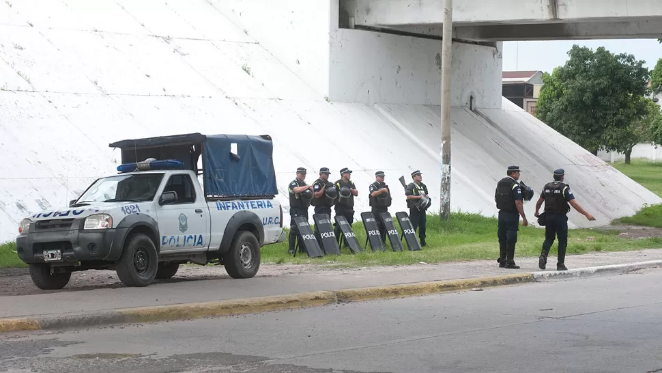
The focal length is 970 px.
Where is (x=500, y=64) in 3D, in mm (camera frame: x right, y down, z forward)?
(6221, -4469, 35406)

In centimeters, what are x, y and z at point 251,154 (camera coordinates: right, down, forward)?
(-132, -53, 1603)

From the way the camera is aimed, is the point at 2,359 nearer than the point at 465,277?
Yes

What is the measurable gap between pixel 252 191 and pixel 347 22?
47.7 ft

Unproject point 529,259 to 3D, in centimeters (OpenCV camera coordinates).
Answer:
(396, 145, 1920)

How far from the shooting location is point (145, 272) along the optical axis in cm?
1370

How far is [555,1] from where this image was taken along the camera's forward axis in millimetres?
25938

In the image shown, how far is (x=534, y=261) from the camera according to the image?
1880cm

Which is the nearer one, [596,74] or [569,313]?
[569,313]

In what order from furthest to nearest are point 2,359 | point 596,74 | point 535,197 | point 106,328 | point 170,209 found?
point 596,74 → point 535,197 → point 170,209 → point 106,328 → point 2,359

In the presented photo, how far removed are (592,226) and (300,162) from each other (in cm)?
899

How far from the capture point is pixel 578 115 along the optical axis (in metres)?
57.0

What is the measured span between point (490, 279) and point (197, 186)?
4.86 meters

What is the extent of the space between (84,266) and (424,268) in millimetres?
6261

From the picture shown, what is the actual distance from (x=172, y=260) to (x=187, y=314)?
327 cm

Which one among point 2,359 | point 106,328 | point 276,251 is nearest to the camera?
point 2,359

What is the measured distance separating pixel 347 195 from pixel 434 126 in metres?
11.1

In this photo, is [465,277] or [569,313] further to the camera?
[465,277]

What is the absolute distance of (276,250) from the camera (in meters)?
19.4

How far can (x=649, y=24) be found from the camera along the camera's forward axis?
28641 mm

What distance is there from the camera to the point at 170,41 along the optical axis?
91.2ft

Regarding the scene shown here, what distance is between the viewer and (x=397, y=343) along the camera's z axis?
9.60 metres

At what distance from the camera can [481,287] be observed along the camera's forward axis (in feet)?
49.7
